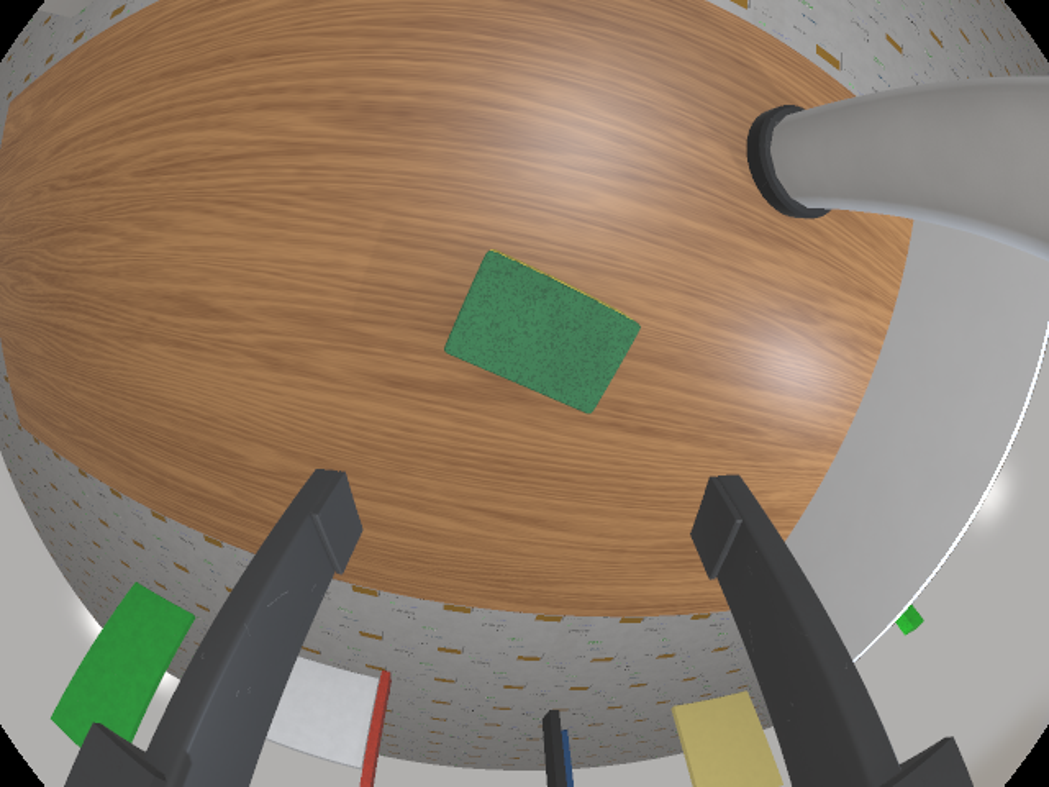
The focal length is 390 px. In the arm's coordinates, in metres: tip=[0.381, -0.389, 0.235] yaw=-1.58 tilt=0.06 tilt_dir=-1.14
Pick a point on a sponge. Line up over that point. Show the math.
Sponge: at (540, 332)
Where the gripper would land: (516, 353)
Gap right in the image ≈ 0.014 m
Gap up in the image ≈ 0.013 m
Image right, in the arm's axes = (cos(yaw), sin(yaw)) = (cos(-1.58), sin(-1.58)) = (-0.009, -1.000)
Image up, in the arm's axes = (-sin(yaw), cos(yaw)) = (1.000, -0.009)
Move = gap right × image right + gap up × image up = 0.014 × (-0.009, -1.000) + 0.013 × (1.000, -0.009) = (0.013, -0.014) m
Goal = tip + move = (0.381, -0.389) + (0.013, -0.014) = (0.394, -0.403) m
Length of the move = √(0.013² + (-0.014)²) = 0.019 m
Lined up before moving (within 0.02 m)? 0.019 < 0.02, so yes
